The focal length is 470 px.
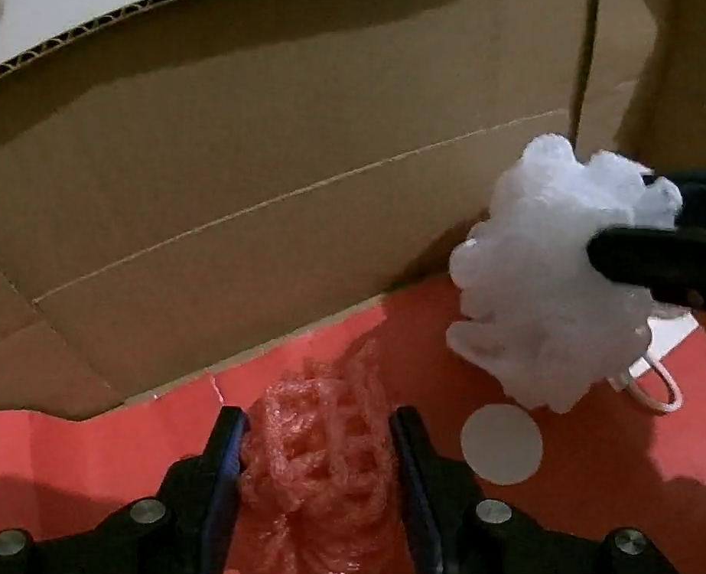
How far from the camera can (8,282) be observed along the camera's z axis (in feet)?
0.364

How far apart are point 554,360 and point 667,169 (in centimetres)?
15.2

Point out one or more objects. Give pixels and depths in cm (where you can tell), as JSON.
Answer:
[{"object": "red foam net", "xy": [320, 502]}, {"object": "open cardboard box", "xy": [244, 158], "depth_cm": 12.4}]

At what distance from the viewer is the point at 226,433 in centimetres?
9.9

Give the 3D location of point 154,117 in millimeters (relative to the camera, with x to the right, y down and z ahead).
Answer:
(-48, -42, 103)

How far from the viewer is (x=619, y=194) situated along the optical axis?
0.392ft

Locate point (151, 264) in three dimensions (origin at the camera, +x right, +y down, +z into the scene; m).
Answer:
(-0.061, -0.007, 0.133)

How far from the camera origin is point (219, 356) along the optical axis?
18.0cm

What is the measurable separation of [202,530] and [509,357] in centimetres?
9.6

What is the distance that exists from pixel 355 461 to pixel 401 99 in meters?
0.100

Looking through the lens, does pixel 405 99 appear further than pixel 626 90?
No

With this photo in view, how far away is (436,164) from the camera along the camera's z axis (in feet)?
0.516

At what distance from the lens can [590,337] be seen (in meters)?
0.123

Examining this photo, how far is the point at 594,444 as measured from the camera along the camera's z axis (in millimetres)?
155

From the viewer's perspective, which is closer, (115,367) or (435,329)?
(115,367)

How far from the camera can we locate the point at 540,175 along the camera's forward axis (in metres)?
0.128

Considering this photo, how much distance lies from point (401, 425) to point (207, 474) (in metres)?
0.047

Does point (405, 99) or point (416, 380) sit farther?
point (416, 380)
